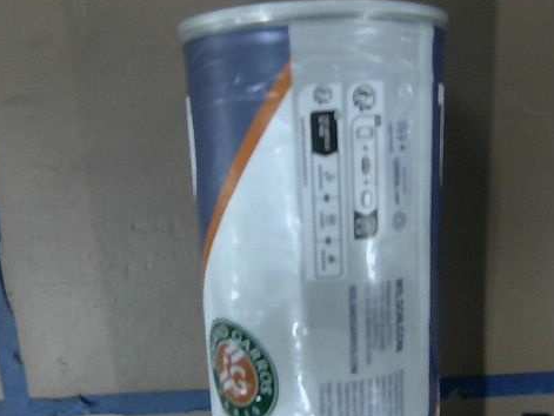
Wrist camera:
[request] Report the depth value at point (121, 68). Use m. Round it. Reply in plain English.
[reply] The depth of point (121, 68) is 0.20 m.
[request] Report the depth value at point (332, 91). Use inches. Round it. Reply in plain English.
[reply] In this image, the depth of point (332, 91) is roughly 5 in.
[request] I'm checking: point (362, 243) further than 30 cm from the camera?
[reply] nope
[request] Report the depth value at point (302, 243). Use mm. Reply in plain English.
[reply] Relative to the camera, point (302, 243) sits at a depth of 134 mm.
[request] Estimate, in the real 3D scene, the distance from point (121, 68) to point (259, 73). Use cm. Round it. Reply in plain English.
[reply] The vector from point (121, 68) to point (259, 73) has a length of 9 cm.
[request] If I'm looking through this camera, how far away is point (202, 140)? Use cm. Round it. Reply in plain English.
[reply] The depth of point (202, 140) is 15 cm.
